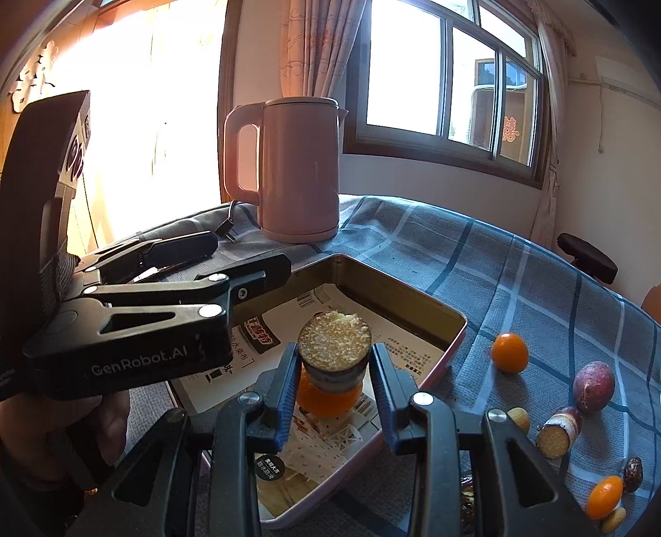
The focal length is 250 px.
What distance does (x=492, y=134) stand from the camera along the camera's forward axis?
1.296 meters

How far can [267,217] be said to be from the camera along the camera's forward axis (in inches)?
15.62

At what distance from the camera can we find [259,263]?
115 millimetres

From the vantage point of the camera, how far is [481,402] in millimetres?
165

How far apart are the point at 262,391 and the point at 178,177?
1.162 m

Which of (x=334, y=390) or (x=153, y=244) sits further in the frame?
(x=153, y=244)

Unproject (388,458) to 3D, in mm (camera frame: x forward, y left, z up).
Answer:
(133, -36, -112)

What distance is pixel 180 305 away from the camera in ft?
0.259

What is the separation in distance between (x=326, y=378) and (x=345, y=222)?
0.395 m

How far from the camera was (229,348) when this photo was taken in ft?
0.246

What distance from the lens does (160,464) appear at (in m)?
0.043

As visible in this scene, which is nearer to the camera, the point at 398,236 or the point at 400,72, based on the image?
the point at 398,236

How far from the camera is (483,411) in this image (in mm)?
157

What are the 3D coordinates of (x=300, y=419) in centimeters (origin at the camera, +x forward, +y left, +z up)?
(15.6, 2.2, -9.3)

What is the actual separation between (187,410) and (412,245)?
357 mm

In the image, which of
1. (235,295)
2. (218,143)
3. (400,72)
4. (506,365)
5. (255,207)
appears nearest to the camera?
(235,295)

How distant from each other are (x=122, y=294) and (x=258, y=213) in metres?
0.366

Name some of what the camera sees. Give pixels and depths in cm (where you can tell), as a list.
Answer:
- purple passion fruit [593,386]
- orange [326,400]: 12.8 cm
